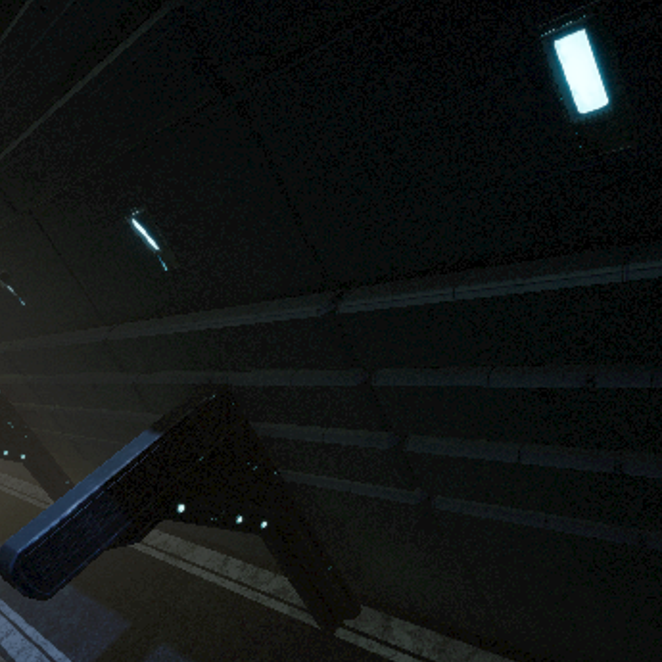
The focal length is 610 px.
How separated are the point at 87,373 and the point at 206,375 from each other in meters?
4.28

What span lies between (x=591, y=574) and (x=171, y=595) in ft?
33.5

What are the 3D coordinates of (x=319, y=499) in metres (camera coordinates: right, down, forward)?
(-0.16, 2.63, 9.33)

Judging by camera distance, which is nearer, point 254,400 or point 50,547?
point 50,547

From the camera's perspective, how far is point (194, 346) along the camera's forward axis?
29.8ft

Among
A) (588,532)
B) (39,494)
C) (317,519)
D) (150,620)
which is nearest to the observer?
(588,532)

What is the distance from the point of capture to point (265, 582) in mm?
12504

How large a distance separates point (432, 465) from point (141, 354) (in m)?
5.66

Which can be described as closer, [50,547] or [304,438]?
[50,547]

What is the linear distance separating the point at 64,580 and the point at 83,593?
9227 mm

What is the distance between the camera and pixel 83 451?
1639cm

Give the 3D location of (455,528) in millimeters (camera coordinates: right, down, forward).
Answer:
(1564, 2478, 7429)

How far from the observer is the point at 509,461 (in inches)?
242

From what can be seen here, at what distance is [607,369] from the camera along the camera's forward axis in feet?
16.4

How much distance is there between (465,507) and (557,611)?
191cm

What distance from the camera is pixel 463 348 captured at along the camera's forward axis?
5.71m

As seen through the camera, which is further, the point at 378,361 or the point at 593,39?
the point at 378,361

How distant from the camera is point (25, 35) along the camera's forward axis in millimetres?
7422

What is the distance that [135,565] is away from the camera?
15421 millimetres

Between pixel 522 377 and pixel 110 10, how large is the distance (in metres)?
5.29

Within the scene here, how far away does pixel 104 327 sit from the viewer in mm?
11822

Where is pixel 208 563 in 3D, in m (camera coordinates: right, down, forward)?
(-2.82, 5.43, 14.06)

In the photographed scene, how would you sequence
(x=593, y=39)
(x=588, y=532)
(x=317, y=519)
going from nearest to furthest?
(x=593, y=39) < (x=588, y=532) < (x=317, y=519)
